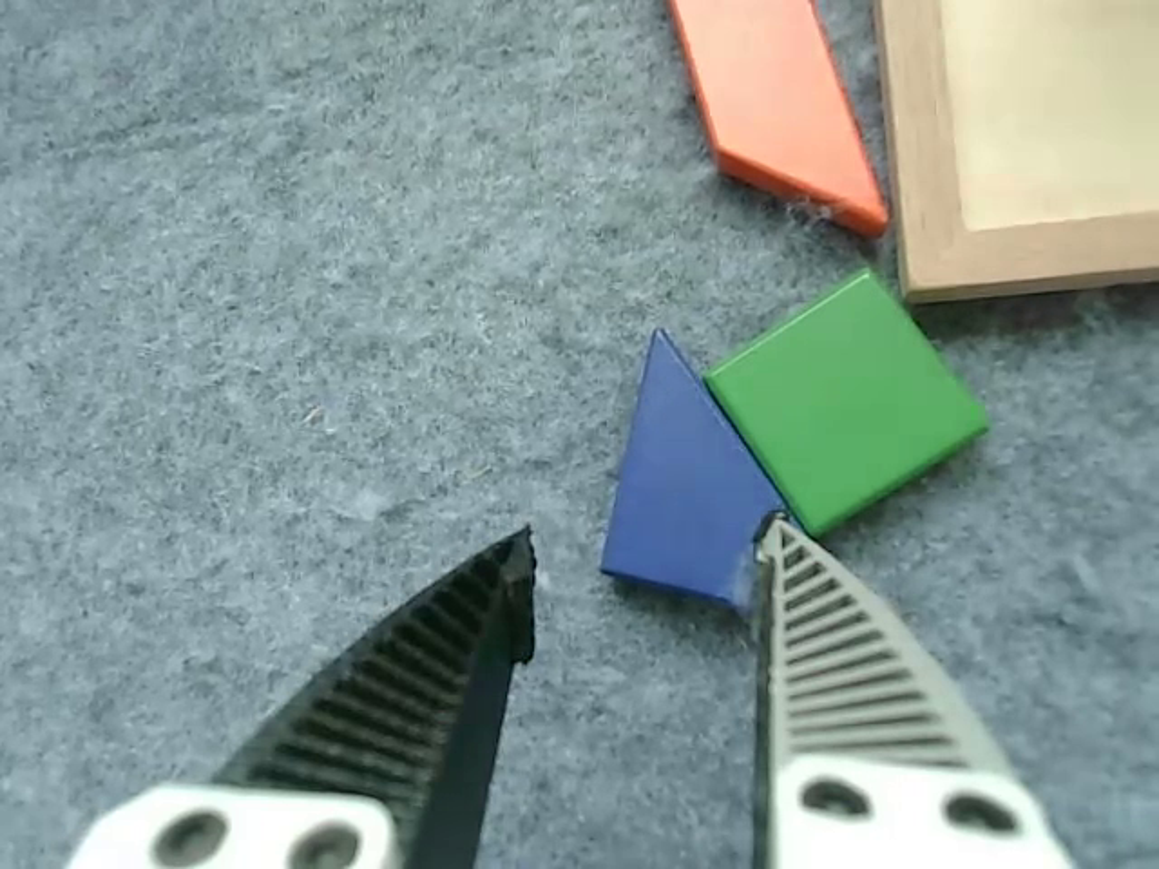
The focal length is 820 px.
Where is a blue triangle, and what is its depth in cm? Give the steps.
Position in the image: (680, 493)
Edges: (625, 453), (773, 487)
Size in pixels = sqrt((773 - 625)^2 + (487 - 453)^2) = 152 px
Actual size: about 2.7 cm
Depth = focal length * actual size / size in pixels = 820 * 2.7 / 152 = 14.6 cm
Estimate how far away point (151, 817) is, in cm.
7.2
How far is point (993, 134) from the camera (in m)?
0.15
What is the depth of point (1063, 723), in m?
0.13
